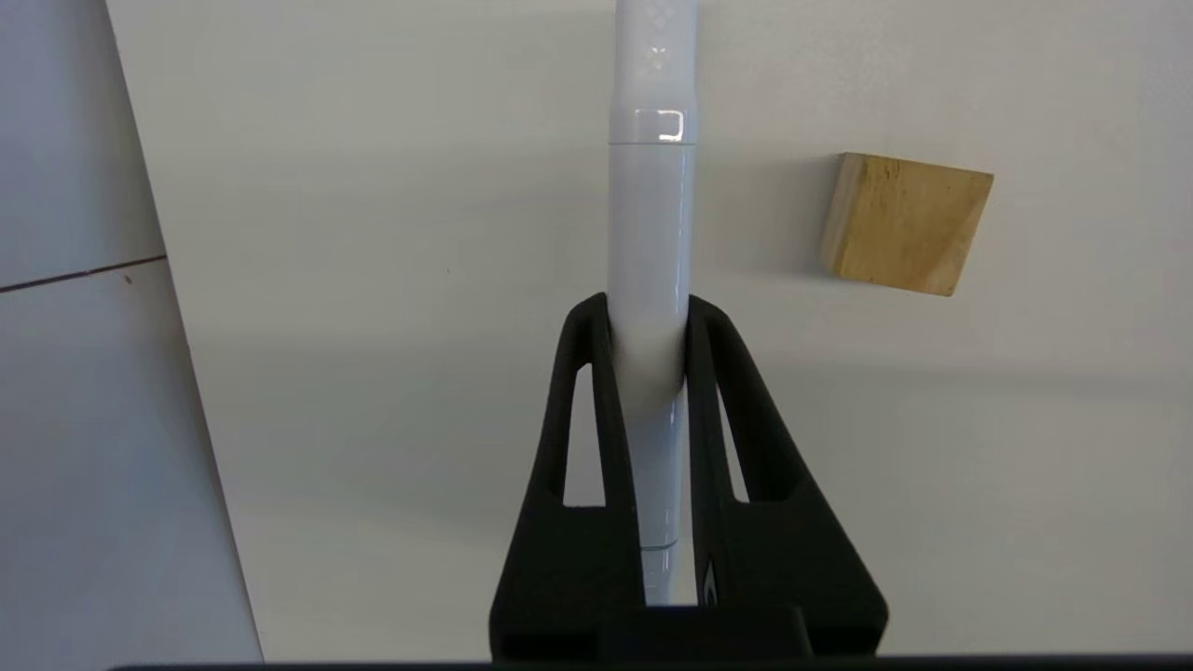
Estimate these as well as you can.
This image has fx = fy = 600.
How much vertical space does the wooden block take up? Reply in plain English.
I'd say 24 mm.
